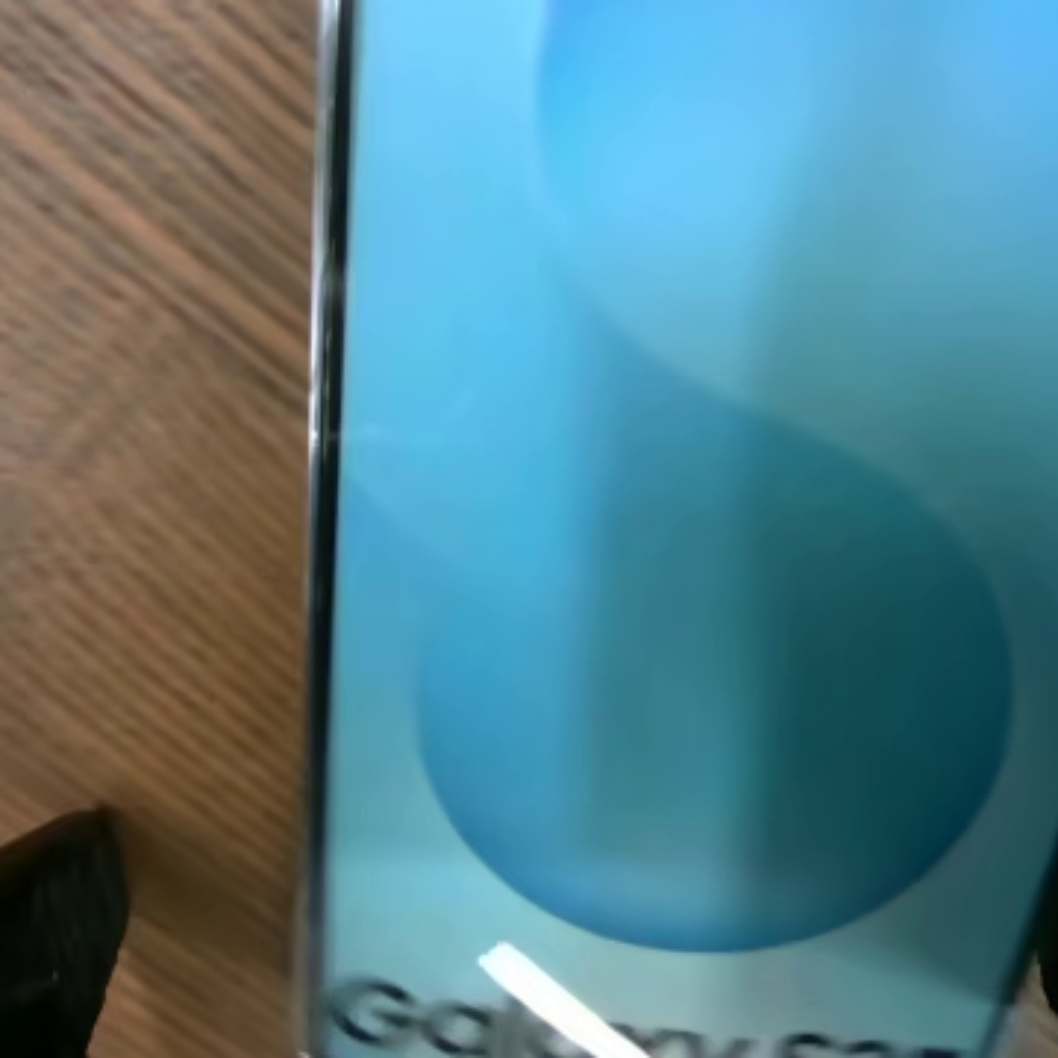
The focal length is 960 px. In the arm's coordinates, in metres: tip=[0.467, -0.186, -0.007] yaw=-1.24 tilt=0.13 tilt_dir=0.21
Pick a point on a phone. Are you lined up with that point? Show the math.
Phone: pixel (803, 274)
Where the gripper would land: (584, 868)
Offset right in the image ≈ 0.017 m
Offset up in the image ≈ 0.058 m
Image right, in the arm's axes = (cos(yaw), sin(yaw)) = (cos(-1.24), sin(-1.24)) = (0.325, -0.946)
Image up, in the arm's axes = (-sin(yaw), cos(yaw)) = (0.946, 0.325)
Move = offset right · image right + offset up · image up = 0.017 · (0.325, -0.946) + 0.058 · (0.946, 0.325) = (0.060, 0.003) m
New position = tip + move = (0.467, -0.186) + (0.060, 0.003) = (0.527, -0.183) m
Length of the move = √(0.060² + 0.003²) = 0.060 m
Lined up (within 0.02 m)? 0.060 ≥ 0.02, so no
